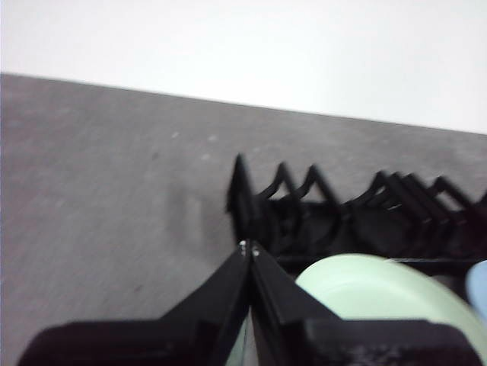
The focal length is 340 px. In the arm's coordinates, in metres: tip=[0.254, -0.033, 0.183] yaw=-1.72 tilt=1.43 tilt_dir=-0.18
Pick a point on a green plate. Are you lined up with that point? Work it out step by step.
Green plate: at (380, 293)
Going straight down, the gripper lands: below the picture
Offset right in the picture ≈ 0.173 m
Offset up in the picture ≈ 0.161 m
Picture right, in the arm's axes = (cos(yaw), sin(yaw)) = (cos(-1.72), sin(-1.72)) = (-0.149, -0.989)
Picture up, in the arm's axes = (-sin(yaw), cos(yaw)) = (0.989, -0.149)
Move = offset right × picture right + offset up × picture up = 0.173 × (-0.149, -0.989) + 0.161 × (0.989, -0.149) = (0.133, -0.195) m
Goal = tip + move = (0.254, -0.033) + (0.133, -0.195) = (0.387, -0.228) m
Length of the move = √(0.133² + (-0.195)²) = 0.236 m
Lined up (within 0.02 m)? 0.236 ≥ 0.02, so no
